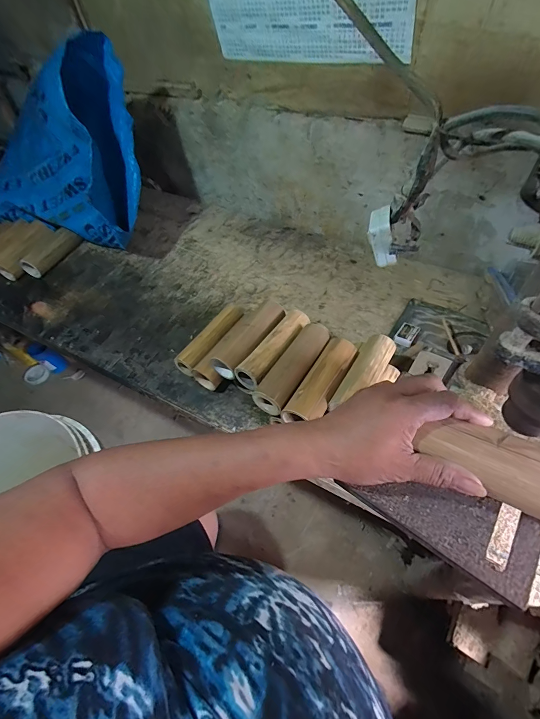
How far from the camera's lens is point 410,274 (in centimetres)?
88.8

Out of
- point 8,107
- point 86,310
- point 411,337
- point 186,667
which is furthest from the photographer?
point 8,107

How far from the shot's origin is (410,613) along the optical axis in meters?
0.84

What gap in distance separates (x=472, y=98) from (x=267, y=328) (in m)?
0.61

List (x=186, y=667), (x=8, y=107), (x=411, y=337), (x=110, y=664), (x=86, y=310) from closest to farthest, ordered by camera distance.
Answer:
(x=110, y=664)
(x=186, y=667)
(x=411, y=337)
(x=86, y=310)
(x=8, y=107)

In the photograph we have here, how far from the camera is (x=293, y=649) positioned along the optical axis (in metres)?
0.29

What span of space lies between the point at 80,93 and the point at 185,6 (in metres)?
0.35

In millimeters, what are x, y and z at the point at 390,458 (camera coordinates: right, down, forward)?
(97, 79, 264)

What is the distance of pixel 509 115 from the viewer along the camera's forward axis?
0.687 ft

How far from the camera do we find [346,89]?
0.75 meters

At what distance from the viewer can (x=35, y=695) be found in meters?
0.18

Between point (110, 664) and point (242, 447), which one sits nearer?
point (110, 664)

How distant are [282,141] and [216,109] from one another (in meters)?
0.23

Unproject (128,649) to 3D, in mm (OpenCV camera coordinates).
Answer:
(-97, 198, 224)

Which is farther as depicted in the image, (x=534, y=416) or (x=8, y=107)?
(x=8, y=107)

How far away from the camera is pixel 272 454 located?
28.4 cm

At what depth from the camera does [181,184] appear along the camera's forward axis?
1.19 metres

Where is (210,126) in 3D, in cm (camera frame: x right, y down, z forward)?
(-17.4, -68.2, 96.1)

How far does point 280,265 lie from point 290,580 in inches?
28.75

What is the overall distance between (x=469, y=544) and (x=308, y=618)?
17.5 cm

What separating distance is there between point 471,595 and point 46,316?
1.06m

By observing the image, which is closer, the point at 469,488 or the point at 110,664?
the point at 110,664

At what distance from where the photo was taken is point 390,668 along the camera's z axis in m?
0.79
